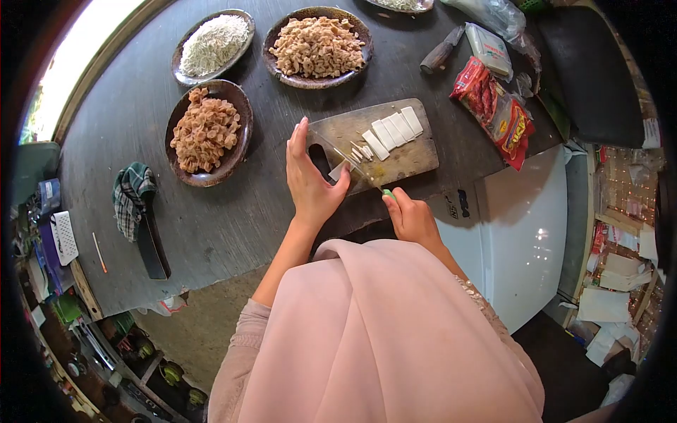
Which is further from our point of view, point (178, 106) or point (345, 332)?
point (178, 106)

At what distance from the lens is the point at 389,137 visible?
33.1 cm

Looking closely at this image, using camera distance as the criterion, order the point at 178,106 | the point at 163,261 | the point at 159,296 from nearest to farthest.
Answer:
the point at 178,106
the point at 163,261
the point at 159,296

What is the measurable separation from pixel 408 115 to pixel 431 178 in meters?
0.13

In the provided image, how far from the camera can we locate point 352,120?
0.32 metres

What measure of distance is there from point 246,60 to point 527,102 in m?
0.69

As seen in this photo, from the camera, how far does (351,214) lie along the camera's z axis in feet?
1.22

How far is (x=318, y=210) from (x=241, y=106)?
0.715ft

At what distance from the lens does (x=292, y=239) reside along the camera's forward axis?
335mm

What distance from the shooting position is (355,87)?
32.2 cm

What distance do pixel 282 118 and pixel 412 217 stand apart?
26.3cm

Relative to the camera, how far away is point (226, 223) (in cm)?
35.9

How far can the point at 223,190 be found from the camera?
1.131 feet

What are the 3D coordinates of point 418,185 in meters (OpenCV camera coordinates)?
(0.144, -0.065, 0.387)

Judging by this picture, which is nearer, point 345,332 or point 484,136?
point 345,332

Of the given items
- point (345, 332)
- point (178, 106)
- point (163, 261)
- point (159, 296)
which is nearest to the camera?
point (345, 332)

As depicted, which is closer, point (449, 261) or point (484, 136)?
point (449, 261)

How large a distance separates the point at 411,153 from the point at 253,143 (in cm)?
26.8

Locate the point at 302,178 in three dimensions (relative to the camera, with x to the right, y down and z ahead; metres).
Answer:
(-0.056, -0.058, 0.298)

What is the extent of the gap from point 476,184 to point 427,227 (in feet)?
1.12

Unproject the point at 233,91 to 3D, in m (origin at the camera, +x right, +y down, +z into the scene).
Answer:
(-0.181, -0.213, 0.281)

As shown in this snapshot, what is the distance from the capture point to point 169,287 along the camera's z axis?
383 mm

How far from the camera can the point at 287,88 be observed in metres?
0.31
